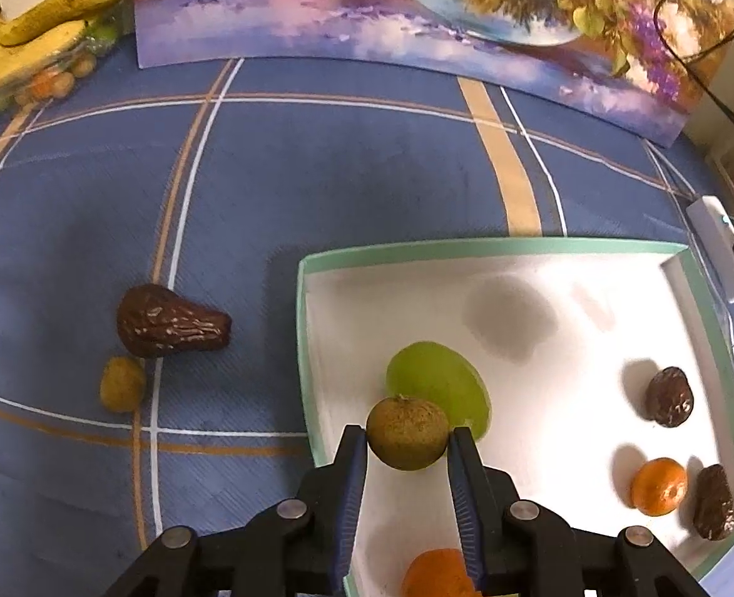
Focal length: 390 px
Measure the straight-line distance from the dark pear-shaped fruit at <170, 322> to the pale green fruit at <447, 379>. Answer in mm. 114 mm or so.
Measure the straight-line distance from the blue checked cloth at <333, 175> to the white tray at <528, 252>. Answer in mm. 118 mm or so.
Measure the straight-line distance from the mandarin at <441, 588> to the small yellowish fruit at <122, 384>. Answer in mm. 153 mm or so.
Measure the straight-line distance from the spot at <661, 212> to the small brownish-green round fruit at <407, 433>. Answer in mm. 334 mm or so.
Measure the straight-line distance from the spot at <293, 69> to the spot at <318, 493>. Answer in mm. 296 mm or so.
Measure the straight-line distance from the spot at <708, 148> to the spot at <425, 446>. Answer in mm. 672 mm or so.
